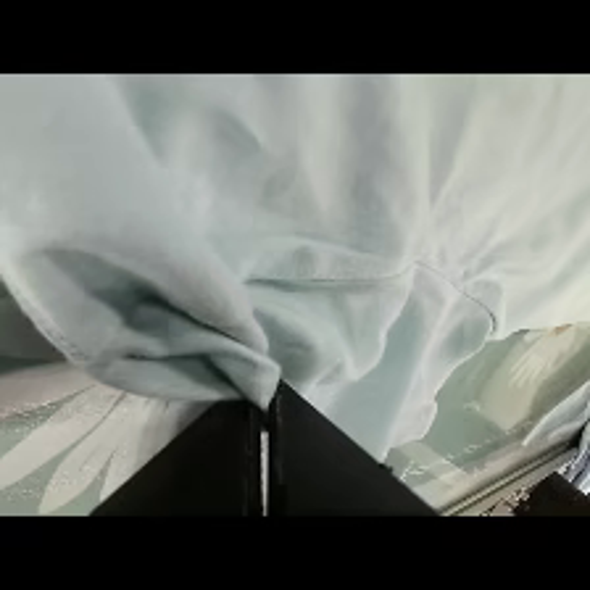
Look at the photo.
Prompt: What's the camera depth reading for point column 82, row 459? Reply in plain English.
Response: Looking through the camera, point column 82, row 459 is about 6.5 inches away.

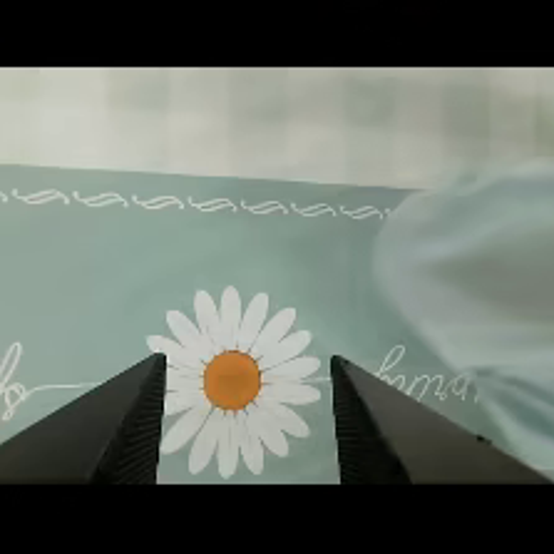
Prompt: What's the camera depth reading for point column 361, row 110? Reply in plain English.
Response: Looking through the camera, point column 361, row 110 is about 16.4 inches away.

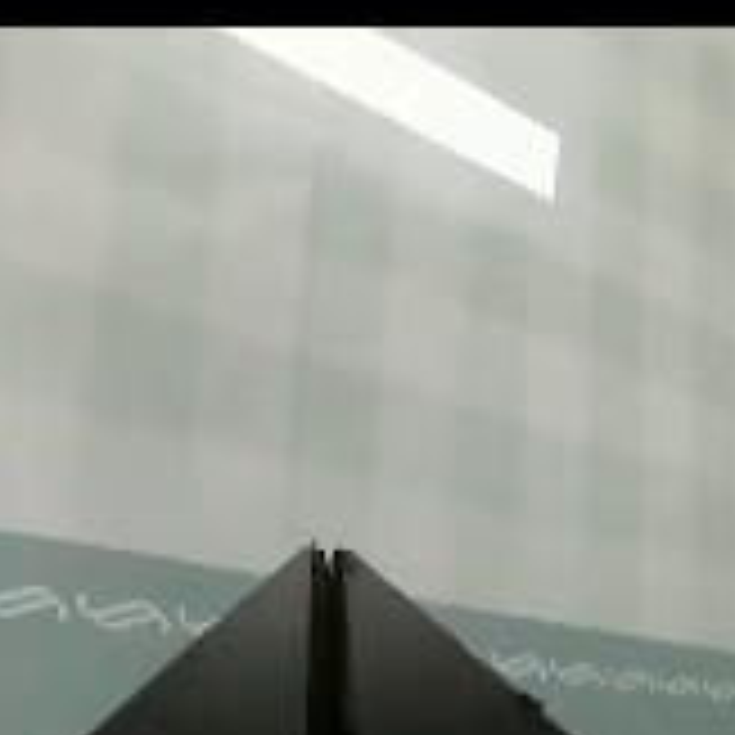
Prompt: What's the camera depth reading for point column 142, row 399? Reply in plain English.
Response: Looking through the camera, point column 142, row 399 is about 13.6 inches away.

